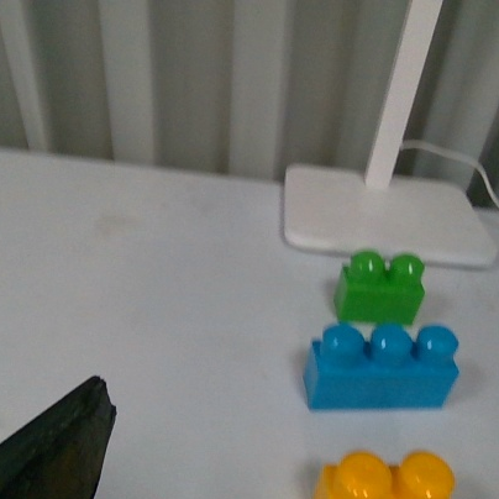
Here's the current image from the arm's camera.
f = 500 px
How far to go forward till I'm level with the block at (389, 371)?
The block at (389, 371): 17.2 centimeters.

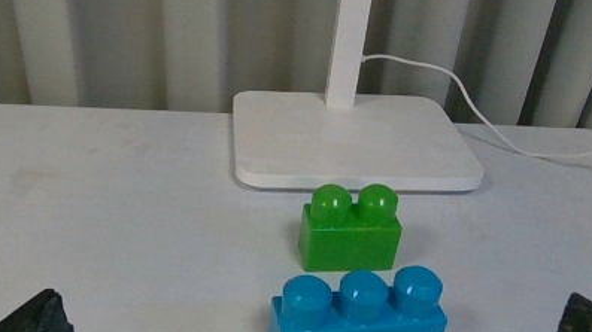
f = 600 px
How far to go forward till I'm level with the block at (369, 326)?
The block at (369, 326): 16.5 centimeters.

